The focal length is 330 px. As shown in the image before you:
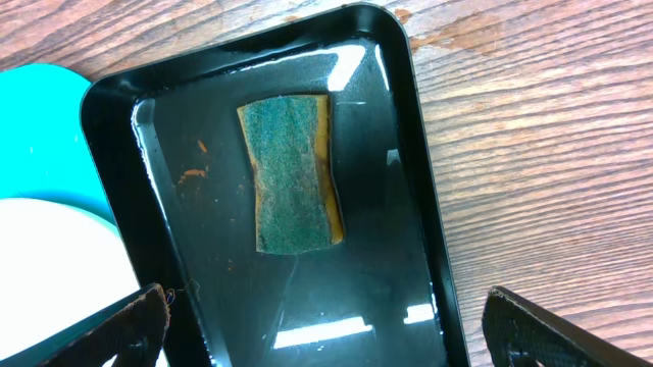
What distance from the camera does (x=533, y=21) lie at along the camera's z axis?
0.201 m

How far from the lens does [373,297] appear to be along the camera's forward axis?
0.773 ft

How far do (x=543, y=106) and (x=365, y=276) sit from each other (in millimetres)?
161

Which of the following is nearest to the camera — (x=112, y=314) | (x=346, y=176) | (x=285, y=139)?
(x=112, y=314)

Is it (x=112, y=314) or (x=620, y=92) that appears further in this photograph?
(x=620, y=92)

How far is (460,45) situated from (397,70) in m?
0.048

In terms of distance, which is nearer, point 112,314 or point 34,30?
point 112,314

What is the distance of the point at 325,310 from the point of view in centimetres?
24.0

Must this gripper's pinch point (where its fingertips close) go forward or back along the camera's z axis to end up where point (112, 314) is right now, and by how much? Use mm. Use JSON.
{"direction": "back", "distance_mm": 22}

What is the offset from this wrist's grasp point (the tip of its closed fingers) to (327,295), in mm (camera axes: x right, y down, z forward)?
(3, 47, 143)

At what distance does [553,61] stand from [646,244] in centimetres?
13.8

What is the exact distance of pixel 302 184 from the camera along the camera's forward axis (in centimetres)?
19.8

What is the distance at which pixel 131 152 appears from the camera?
218 millimetres

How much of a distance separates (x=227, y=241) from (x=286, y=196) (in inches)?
2.76

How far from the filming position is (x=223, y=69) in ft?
0.690

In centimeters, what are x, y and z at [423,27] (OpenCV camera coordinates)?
(6.3, -9.7, 20.6)

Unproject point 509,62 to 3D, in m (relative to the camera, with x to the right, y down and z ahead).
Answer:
(0.117, -0.075, 0.206)

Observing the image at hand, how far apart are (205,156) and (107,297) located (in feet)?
0.445

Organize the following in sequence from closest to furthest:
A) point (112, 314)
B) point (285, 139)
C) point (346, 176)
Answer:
point (112, 314) < point (285, 139) < point (346, 176)

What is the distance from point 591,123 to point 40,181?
377mm

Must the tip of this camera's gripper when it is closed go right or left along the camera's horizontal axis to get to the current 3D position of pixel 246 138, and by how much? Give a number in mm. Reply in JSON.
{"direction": "left", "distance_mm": 46}

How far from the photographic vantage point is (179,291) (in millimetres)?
236

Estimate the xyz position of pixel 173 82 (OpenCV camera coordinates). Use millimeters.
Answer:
(-96, -64, 211)

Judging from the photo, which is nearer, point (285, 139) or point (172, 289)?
point (285, 139)

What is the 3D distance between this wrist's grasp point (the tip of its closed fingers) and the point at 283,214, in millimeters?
107

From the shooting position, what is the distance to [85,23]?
0.219 metres

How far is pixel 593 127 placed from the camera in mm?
209
